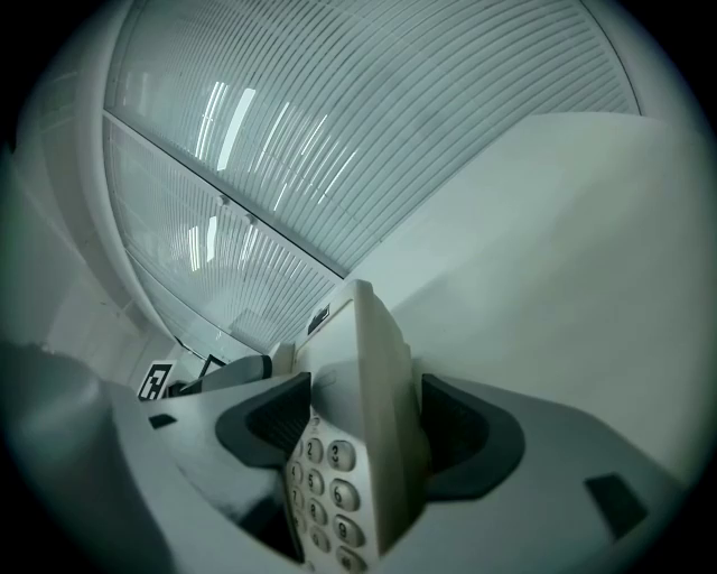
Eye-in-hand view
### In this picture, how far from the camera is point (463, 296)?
149 millimetres

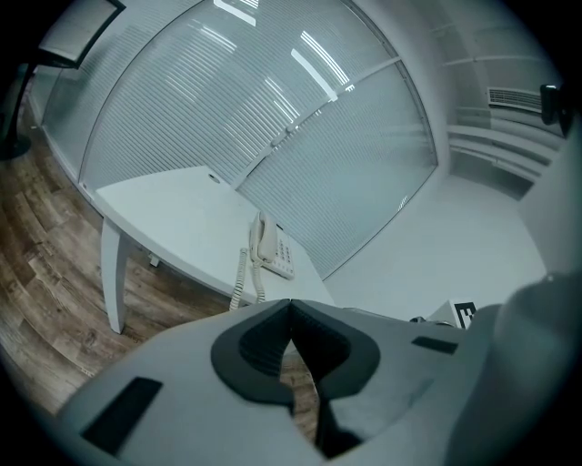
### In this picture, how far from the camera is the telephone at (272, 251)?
372 millimetres

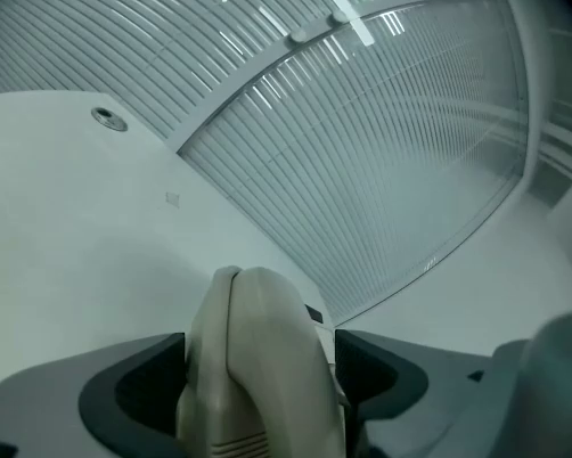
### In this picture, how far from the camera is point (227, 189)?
418 millimetres

